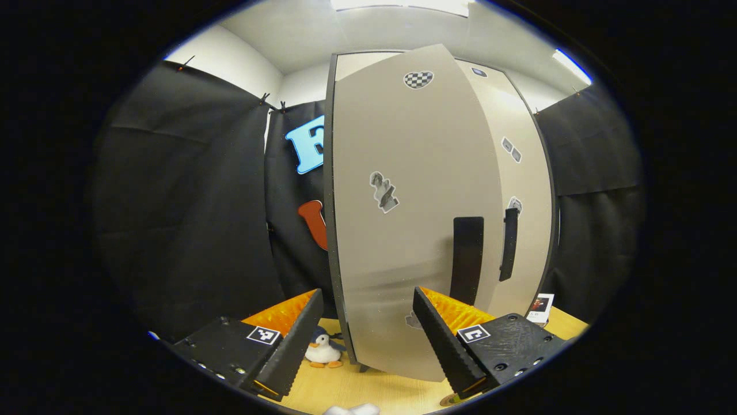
Is a toy penguin visible? (Y/N)
=> Y
